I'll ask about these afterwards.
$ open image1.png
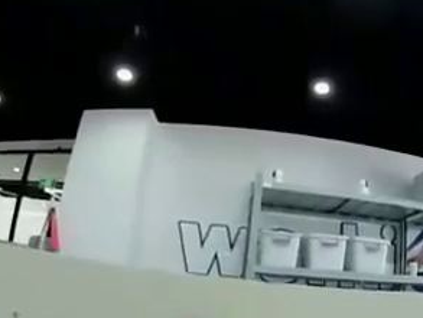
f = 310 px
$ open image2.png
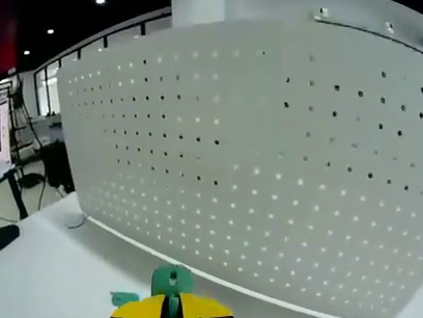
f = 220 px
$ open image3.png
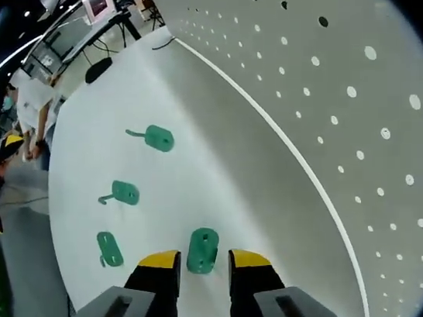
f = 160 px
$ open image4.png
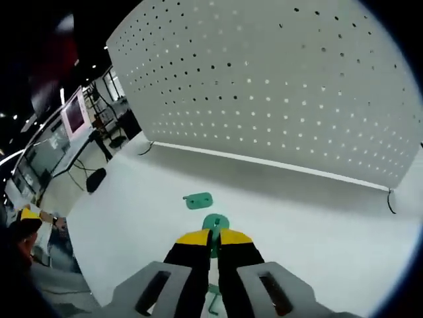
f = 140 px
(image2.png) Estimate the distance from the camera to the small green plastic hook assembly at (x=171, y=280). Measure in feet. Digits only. 0.4
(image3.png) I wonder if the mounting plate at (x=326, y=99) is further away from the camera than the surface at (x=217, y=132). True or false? False.
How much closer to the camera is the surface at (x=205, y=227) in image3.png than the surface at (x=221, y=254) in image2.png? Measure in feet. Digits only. 0.5
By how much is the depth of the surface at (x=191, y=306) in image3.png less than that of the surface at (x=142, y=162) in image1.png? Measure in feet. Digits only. 8.2
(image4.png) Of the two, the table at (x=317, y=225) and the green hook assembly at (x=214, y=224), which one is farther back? table
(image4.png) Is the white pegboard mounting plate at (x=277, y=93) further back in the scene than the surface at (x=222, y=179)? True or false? False.
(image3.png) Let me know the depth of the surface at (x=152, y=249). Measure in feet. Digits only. 0.5
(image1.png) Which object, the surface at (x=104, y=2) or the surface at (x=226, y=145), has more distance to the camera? surface at (x=226, y=145)
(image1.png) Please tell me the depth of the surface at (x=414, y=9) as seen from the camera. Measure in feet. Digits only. 5.6
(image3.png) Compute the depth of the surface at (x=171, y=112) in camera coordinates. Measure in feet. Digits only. 0.7
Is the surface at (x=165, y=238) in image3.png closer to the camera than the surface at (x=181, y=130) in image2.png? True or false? True.
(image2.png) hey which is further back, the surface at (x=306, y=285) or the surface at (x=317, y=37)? surface at (x=306, y=285)
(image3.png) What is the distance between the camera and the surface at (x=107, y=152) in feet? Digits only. 0.7
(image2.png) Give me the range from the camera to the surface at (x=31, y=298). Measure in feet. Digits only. 0.7
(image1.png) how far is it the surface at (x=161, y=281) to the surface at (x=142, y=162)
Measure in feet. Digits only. 8.3
